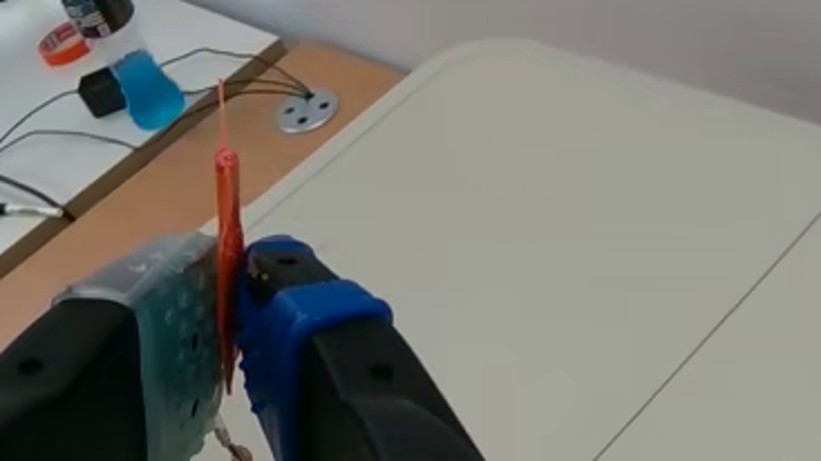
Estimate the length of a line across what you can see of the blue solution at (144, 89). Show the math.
Actual size ≈ 9.3 cm
Edges: (119, 60), (171, 122)
Size in the image = √((171 - 119)² + (122 - 60)²) = 81 px
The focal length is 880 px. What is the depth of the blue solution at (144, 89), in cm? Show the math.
Distance = focal length × actual size / size in the image = 880 × 9.3 / 81 = 101.0 cm
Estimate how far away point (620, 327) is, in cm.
39.3
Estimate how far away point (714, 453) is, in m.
0.340
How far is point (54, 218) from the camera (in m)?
0.996
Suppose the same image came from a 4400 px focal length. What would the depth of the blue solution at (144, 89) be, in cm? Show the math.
Distance = focal length × actual size / size in the image = 4400 × 9.3 / 81 = 505.2 cm
